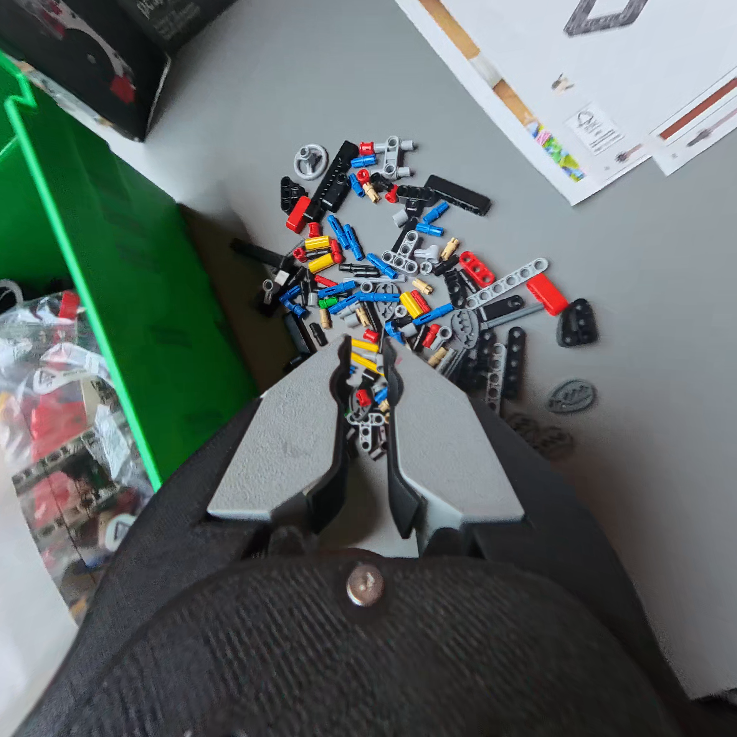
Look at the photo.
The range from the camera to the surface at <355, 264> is 19 cm.
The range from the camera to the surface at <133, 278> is 15 cm.
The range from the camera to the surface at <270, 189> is 22 cm.
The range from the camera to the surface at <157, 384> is 13 cm.
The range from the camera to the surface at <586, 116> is 17 cm.
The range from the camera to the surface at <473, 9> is 18 cm.
